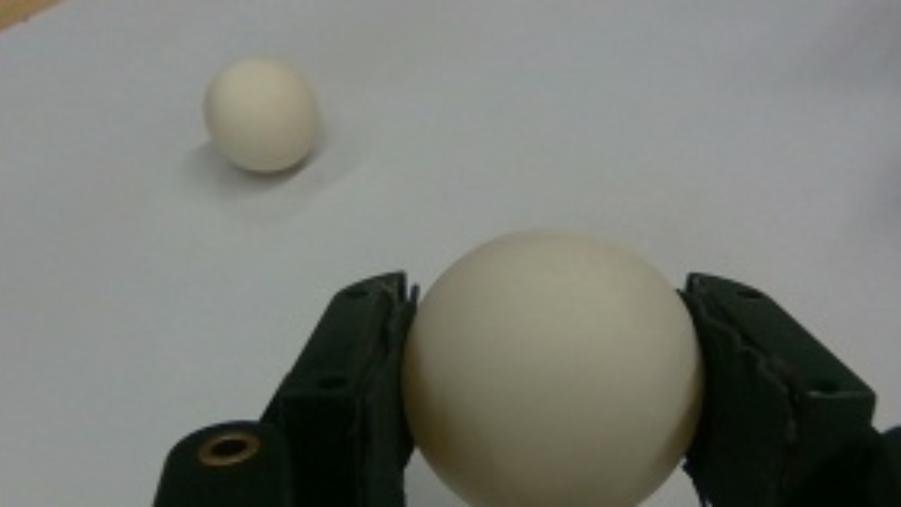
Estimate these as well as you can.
Judging by the image, how wide do you think the white ball at pixel 261,113 is? A rough figure will do.
36 mm.
